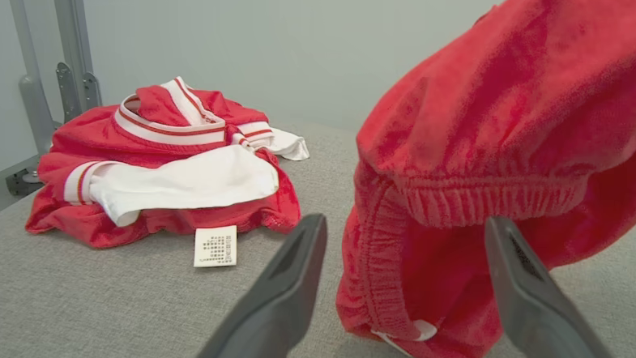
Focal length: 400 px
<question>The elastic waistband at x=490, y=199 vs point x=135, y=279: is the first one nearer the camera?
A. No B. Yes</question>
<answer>B</answer>
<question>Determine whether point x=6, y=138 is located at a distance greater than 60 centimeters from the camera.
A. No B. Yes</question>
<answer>B</answer>
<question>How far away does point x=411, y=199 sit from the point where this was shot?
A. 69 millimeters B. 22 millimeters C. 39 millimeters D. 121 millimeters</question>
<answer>D</answer>
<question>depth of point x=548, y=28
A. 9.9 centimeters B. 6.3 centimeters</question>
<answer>A</answer>
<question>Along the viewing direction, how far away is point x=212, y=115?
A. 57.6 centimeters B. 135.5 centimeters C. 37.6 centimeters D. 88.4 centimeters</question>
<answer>C</answer>
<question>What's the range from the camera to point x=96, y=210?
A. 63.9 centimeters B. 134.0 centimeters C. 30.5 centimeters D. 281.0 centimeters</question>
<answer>C</answer>
